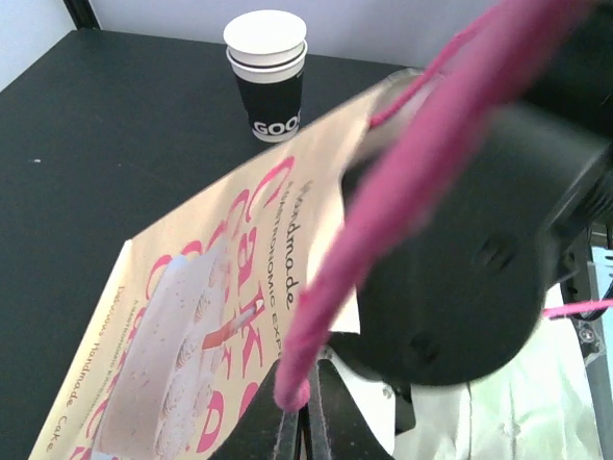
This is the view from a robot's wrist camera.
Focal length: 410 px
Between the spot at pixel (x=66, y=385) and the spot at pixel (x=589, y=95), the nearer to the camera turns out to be the spot at pixel (x=589, y=95).
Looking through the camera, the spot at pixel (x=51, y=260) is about 17 inches away.
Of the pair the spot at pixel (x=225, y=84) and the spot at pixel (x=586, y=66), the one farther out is the spot at pixel (x=225, y=84).
